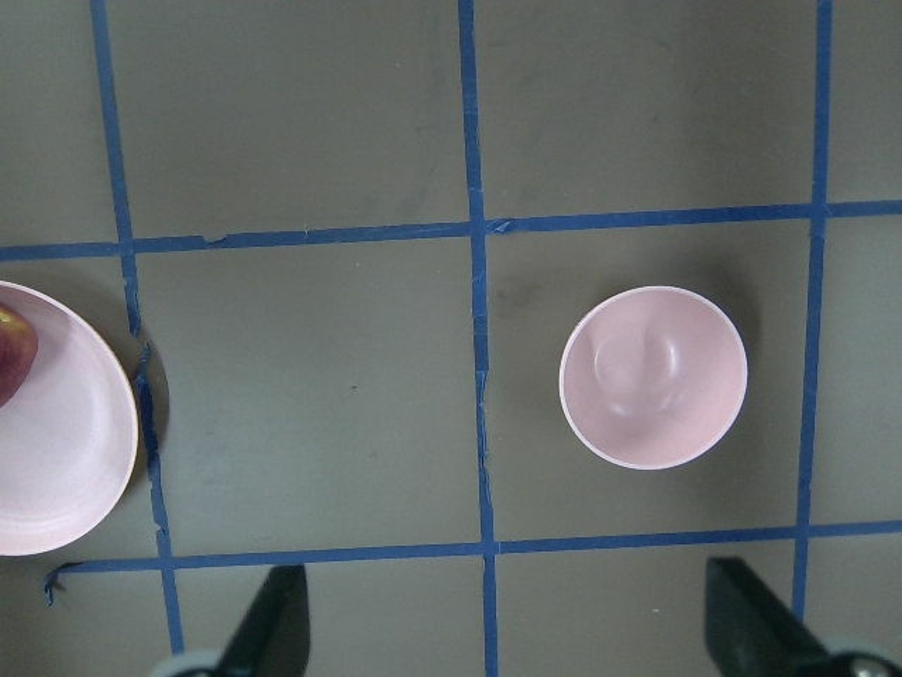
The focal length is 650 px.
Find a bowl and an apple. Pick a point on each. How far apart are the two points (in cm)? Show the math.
Bowl: pixel (653, 363), depth ≈ 45.9 cm
Apple: pixel (17, 332), depth ≈ 41.8 cm
Gap across the image ≈ 42.0 cm
Depth gap = 45.9 − 41.8 = 4.1 cm
Total distance = √(gap across the image² + depth gap²) = √(42.0² + 4.1²) = 42.2 cm
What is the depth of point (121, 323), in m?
0.46
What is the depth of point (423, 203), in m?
0.45
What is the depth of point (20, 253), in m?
0.45
